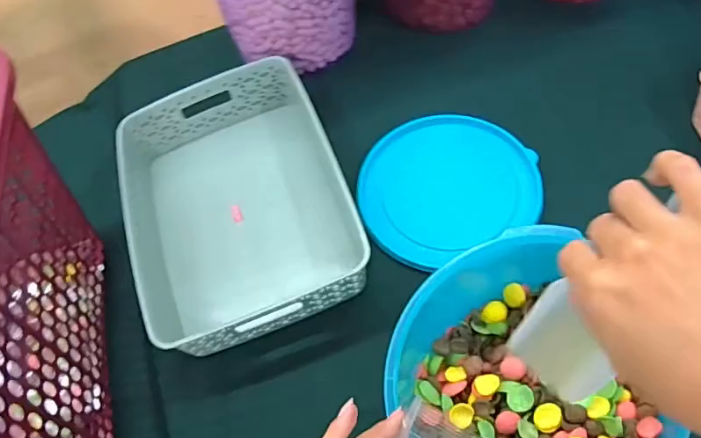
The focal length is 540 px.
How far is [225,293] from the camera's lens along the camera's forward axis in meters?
0.571

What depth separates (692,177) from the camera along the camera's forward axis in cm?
17.2

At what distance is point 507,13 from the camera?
674mm

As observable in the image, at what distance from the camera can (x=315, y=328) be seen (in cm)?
55.3

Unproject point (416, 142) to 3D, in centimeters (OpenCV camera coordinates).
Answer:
(7.4, -8.7, 60.5)

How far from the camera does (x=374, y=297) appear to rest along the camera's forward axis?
0.561 metres

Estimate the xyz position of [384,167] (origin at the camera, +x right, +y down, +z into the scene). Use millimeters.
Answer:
(38, -58, 605)

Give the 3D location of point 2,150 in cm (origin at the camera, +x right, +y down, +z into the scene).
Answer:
(-28.8, -6.3, 37.7)

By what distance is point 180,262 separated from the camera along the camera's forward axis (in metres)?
0.597

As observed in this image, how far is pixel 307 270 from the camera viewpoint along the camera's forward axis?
0.573 metres

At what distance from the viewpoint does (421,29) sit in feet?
2.263

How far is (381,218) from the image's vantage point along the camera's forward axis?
1.931ft
